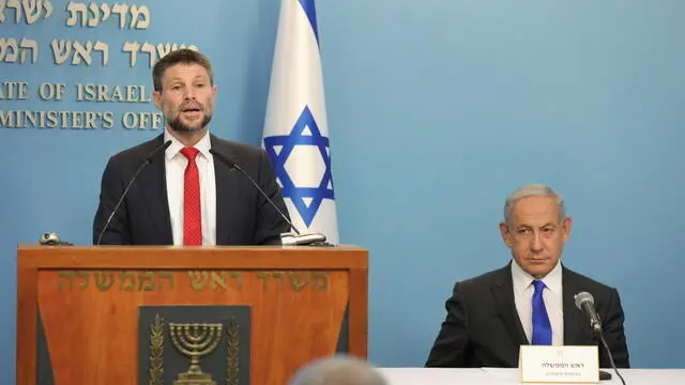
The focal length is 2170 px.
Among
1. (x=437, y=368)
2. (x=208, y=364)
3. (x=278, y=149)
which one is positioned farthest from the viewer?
(x=278, y=149)

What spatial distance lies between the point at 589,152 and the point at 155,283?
22.8 ft

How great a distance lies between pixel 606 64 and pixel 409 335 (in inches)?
71.3

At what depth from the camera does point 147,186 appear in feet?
23.5

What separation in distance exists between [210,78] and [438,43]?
392cm

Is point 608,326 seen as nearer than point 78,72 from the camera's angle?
Yes

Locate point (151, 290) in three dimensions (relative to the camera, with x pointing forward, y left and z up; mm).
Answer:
(4980, 438, -225)

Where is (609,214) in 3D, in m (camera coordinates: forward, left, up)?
(11.72, -1.44, -0.12)

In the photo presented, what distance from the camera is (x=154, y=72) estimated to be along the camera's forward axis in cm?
785

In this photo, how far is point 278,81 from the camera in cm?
1059

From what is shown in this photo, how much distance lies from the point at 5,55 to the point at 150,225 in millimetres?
3867

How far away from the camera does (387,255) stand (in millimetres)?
11453

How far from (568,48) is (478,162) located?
79cm

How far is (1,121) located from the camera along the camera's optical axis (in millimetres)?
10633

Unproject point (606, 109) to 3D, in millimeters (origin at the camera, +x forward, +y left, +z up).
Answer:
(11719, -1425, 448)

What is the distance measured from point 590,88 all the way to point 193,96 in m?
4.54

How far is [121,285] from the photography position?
4973 mm

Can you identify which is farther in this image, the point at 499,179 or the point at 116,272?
the point at 499,179

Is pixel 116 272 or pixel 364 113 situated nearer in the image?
pixel 116 272

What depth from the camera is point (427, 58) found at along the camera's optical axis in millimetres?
11453

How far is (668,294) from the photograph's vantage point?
11789mm

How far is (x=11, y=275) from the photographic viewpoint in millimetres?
10703

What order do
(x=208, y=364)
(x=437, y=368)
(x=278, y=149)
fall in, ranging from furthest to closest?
(x=278, y=149), (x=437, y=368), (x=208, y=364)
